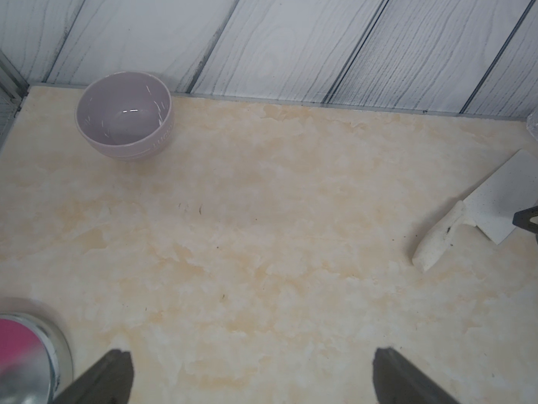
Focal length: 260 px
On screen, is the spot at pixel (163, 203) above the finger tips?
Yes.
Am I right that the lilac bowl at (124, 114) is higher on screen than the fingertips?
Yes.
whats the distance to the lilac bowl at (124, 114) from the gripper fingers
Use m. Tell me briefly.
Distance from the claw tips to the lilac bowl at (124, 114) is estimated at 0.346 m.
